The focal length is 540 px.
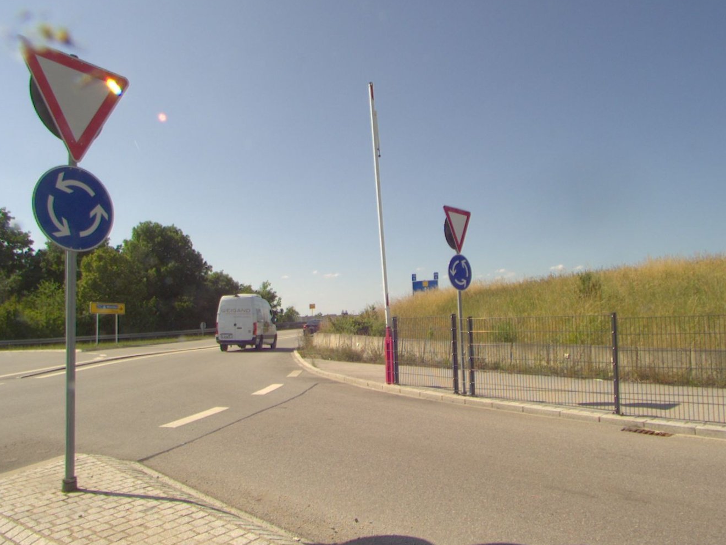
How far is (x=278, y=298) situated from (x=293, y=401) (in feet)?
214

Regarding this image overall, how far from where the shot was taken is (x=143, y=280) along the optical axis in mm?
52367

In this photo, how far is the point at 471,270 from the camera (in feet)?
30.3

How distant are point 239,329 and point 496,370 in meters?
14.5

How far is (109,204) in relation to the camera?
13.4ft

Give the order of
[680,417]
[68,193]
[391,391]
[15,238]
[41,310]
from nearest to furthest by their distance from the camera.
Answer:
1. [68,193]
2. [680,417]
3. [391,391]
4. [41,310]
5. [15,238]

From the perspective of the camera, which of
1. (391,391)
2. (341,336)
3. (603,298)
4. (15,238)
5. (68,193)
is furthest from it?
(15,238)

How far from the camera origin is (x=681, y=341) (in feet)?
39.9

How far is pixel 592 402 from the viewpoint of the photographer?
28.5 ft

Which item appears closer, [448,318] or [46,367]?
[46,367]

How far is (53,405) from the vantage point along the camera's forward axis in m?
8.70

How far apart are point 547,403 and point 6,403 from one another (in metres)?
8.98

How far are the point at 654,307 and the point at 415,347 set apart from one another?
7.64 metres

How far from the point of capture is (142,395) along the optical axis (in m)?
9.85

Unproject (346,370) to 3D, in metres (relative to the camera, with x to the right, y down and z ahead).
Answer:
(-0.43, 2.45, 13.82)

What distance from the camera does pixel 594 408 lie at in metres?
8.01

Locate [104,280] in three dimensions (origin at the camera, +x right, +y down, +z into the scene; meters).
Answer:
(-24.07, 0.70, 49.50)

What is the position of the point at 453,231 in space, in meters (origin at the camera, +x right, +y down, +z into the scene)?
(1.49, -0.64, 9.03)

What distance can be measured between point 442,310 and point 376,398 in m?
15.0

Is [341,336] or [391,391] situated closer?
[391,391]

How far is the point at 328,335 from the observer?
21396 millimetres

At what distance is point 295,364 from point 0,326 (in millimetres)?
35028
